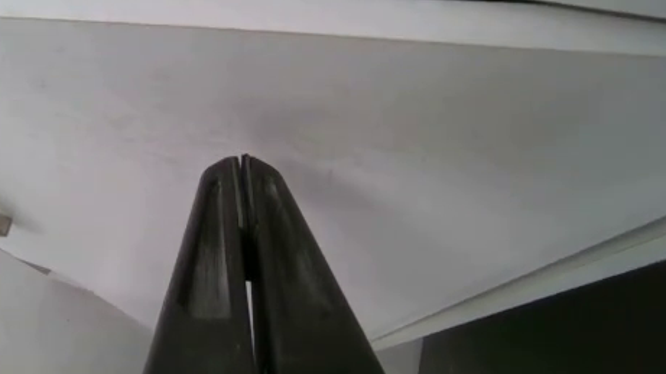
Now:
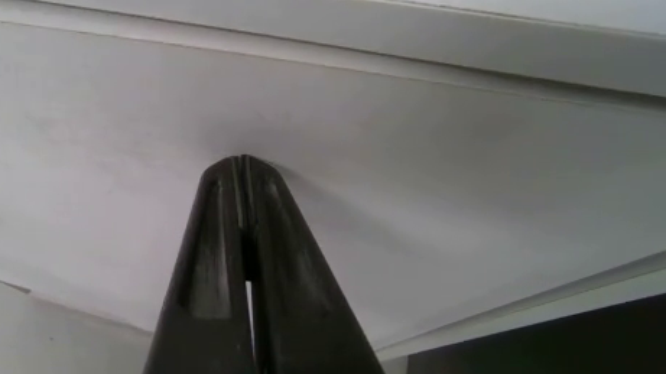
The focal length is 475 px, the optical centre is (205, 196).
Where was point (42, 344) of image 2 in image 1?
[60, 323]
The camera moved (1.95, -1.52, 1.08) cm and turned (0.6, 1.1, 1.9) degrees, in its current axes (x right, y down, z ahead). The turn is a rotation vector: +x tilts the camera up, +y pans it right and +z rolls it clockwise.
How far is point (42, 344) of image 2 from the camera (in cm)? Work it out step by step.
Match in image 1: (60, 323)
Lens distortion: small
Without the rotation = (60, 323) rotated by (-0.6, -1.1, -1.9) degrees = (54, 334)
Shift in x = 54 - 42 = 12 px
Pixels from centre = 54 - 205 = -151 px
Depth = (focal length · move right - pixels from centre · move ahead) / shift = (475 · 1.95 - (-151) · 1.08) / 12 = (926.25 - (-163.08)) / 12 = 1089.33 / 12 = 90.8 cm
